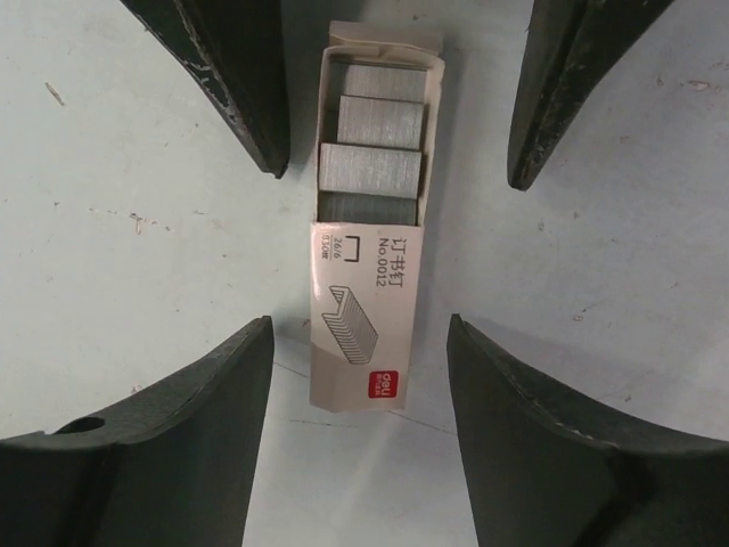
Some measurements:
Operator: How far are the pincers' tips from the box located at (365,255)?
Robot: approx. 3.0 cm
